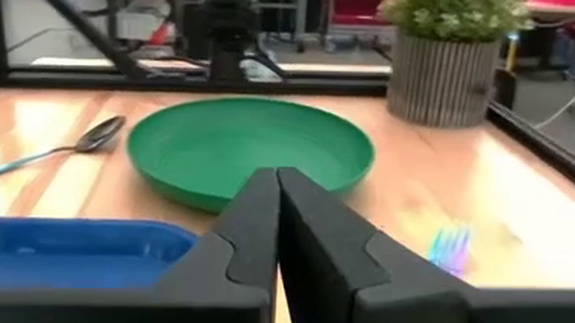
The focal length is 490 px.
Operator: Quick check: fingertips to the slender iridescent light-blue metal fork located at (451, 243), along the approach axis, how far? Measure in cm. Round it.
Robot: 23 centimetres
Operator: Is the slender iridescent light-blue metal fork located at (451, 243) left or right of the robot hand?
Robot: Right
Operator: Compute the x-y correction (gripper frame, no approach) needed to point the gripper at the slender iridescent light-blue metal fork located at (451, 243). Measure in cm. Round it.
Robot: 17 centimetres to the right; 19 centimetres down
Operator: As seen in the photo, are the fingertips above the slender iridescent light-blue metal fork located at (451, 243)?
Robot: Yes
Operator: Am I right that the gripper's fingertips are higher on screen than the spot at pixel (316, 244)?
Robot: Yes
